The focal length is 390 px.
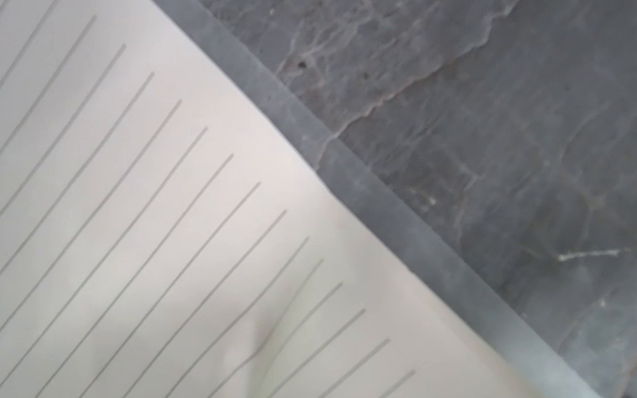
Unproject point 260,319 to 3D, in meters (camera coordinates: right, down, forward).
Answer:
(-0.014, 0.027, 0.089)

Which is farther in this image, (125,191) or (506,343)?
(506,343)

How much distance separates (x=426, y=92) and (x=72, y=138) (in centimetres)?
8.4

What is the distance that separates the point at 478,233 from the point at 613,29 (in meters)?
0.055

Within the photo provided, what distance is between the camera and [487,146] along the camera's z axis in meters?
0.107

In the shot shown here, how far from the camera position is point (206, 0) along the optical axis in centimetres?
9.1

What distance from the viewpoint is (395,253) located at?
102 millimetres

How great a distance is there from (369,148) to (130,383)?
8.0 cm

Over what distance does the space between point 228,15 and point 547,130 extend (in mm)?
82

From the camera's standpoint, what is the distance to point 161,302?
8.4 cm

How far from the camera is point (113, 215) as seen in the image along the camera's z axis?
0.266 feet

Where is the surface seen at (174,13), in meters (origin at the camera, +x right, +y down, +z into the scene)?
(-0.035, -0.041, 0.089)

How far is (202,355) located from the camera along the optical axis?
8.7 cm

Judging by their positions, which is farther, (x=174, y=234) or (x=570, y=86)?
(x=570, y=86)

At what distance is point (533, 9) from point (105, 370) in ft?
0.430

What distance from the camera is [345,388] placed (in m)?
0.094

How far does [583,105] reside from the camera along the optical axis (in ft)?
0.367

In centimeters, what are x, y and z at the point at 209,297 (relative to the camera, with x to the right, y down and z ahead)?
(-2.6, 2.2, 8.6)

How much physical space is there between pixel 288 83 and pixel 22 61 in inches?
2.40

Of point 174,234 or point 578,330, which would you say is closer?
point 174,234

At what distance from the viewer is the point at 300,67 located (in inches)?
3.80
